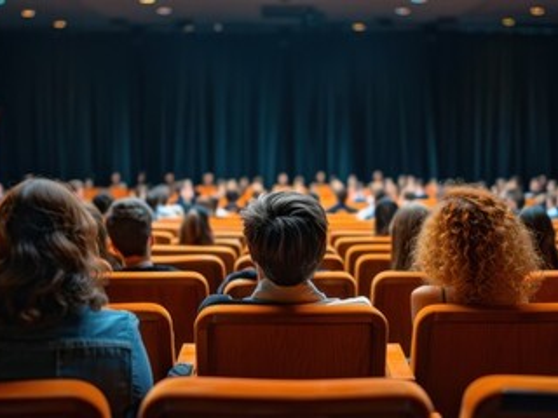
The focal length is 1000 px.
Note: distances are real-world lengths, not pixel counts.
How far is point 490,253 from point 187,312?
139 centimetres

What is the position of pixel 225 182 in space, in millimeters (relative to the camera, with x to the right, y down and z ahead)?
(-1111, -564, 20989)

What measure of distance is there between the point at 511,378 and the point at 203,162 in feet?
66.2

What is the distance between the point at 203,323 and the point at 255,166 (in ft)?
63.5

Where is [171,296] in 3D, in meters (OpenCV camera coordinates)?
(-0.40, 0.33, 3.76)

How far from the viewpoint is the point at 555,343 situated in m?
2.61

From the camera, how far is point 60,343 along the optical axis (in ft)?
6.93

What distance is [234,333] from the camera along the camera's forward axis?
100 inches

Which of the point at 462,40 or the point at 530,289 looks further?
the point at 462,40

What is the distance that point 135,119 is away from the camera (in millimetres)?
21592

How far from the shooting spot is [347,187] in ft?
65.3

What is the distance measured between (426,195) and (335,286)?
505 inches

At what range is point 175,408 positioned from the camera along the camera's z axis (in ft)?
5.59

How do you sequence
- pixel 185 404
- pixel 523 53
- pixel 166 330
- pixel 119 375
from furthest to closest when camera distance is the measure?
pixel 523 53, pixel 166 330, pixel 119 375, pixel 185 404

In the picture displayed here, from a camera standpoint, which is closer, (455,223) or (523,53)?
(455,223)

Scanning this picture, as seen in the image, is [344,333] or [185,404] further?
[344,333]

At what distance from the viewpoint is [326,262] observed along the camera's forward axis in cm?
496

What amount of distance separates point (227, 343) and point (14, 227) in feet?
2.16

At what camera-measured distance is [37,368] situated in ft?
6.86

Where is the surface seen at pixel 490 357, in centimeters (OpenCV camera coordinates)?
(55, 39, 262)

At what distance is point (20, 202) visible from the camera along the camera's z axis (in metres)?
2.22

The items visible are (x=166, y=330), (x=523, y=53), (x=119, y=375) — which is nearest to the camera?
(x=119, y=375)

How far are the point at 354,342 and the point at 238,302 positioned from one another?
1.38 feet
